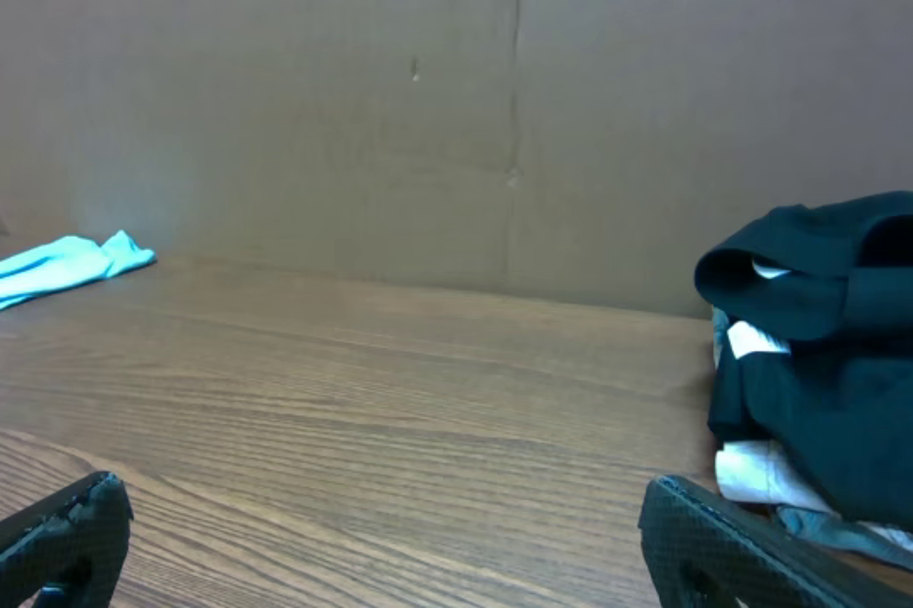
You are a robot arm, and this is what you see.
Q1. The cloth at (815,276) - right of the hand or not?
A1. Yes

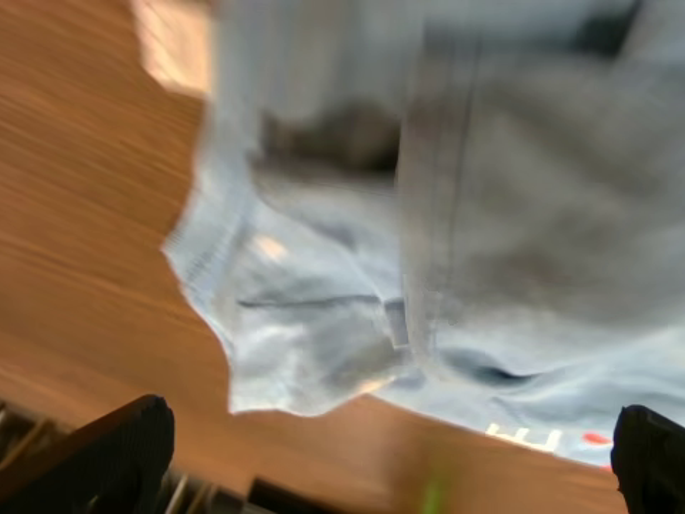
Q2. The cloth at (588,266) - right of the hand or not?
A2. Yes

